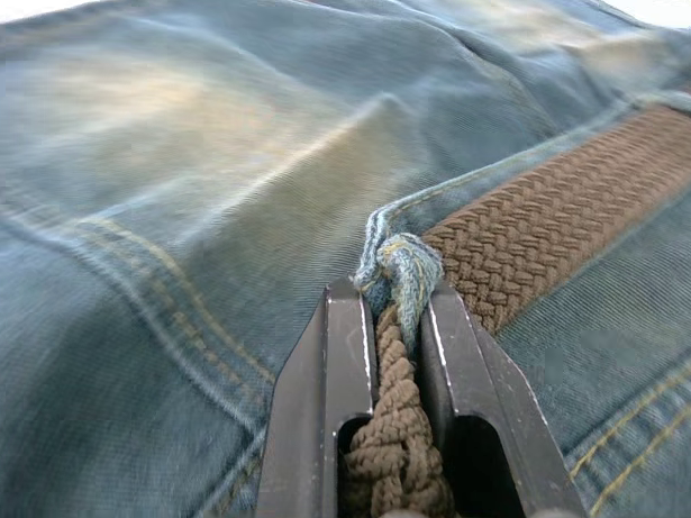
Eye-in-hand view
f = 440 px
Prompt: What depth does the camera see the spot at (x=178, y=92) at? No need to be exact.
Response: 19 centimetres

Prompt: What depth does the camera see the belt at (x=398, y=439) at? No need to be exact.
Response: 6 centimetres

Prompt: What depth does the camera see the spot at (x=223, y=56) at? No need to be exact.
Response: 21 centimetres

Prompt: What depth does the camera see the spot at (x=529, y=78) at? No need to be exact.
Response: 22 centimetres

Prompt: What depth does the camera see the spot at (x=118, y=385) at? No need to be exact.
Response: 9 centimetres

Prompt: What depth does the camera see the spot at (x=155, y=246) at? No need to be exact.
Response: 11 centimetres

